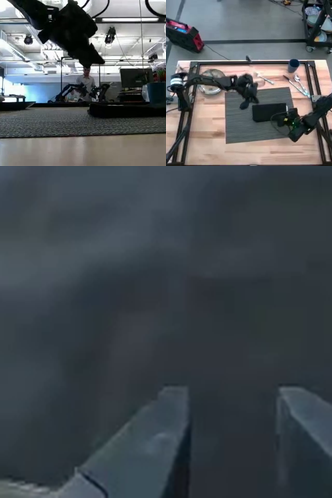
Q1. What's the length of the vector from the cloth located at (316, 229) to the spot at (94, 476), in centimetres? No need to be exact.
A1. I get 10 cm.

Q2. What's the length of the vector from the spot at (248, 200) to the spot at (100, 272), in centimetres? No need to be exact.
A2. I get 5 cm.

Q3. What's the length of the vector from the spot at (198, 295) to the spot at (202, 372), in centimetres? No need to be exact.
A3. I get 2 cm.

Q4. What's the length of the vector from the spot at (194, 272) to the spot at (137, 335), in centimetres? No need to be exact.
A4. I get 2 cm.

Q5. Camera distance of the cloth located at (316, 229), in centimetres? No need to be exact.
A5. It's roughly 15 cm from the lens.

